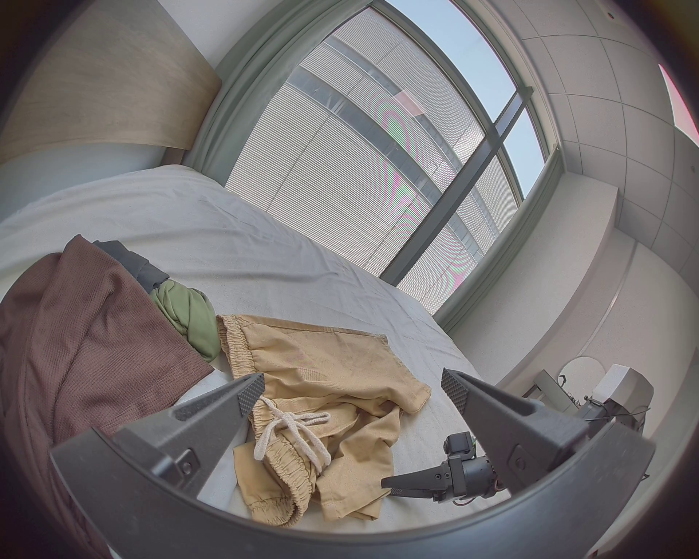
measured depth of pixel x=509, y=168: 1.333 meters.
camera-nearest of pixel x=351, y=332 and pixel x=311, y=375: Pixel x=311, y=375.
pixel x=509, y=168 → pixel x=351, y=332 length: 2.170 meters.
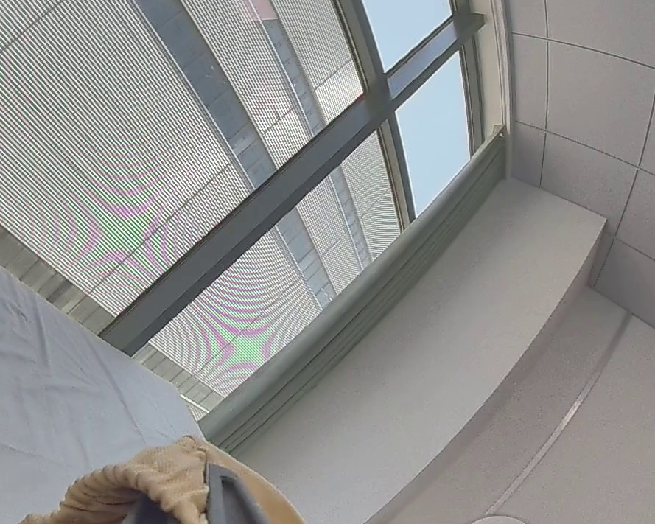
measured depth of pixel x=251, y=153: 1.526 meters.
camera-nearest of pixel x=387, y=48 and pixel x=154, y=430: Pixel x=154, y=430.
pixel x=499, y=177 → pixel x=387, y=48 length: 1.452 meters.
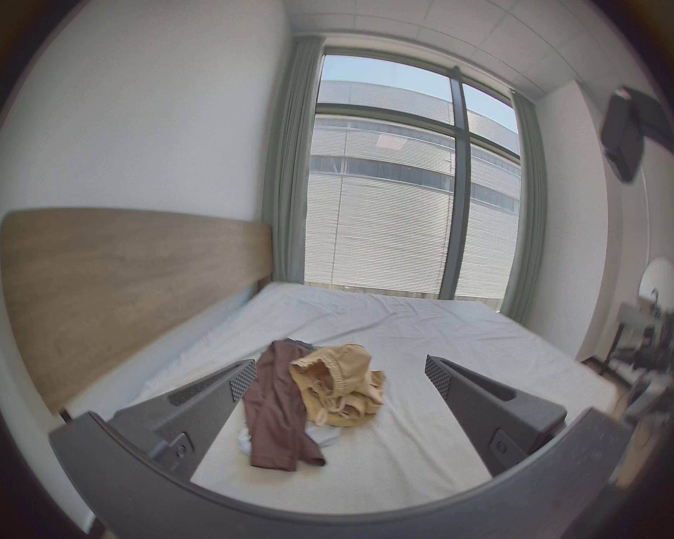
measured depth of pixel x=341, y=299: 1.290 meters.
pixel x=436, y=125 → pixel x=312, y=234 length: 1.608 meters.
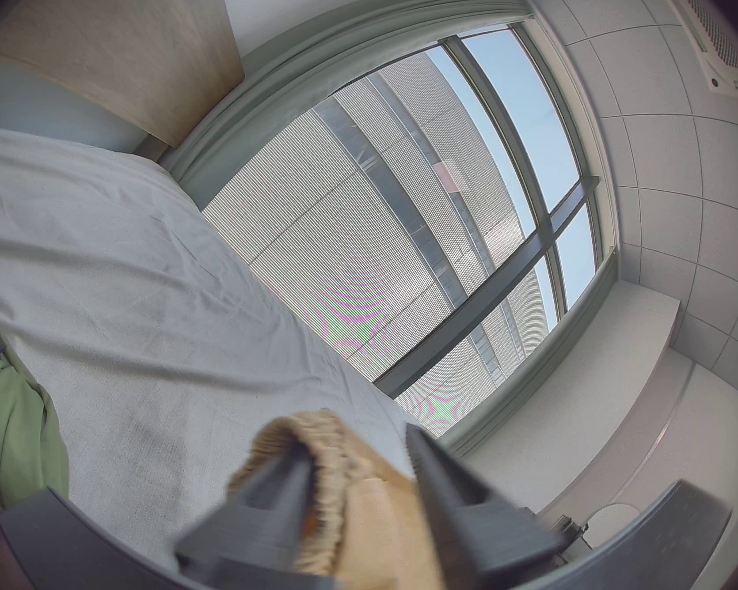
measured depth of pixel x=454, y=171: 1.162 meters.
pixel x=211, y=251 → pixel x=454, y=171 length: 1.242 meters.
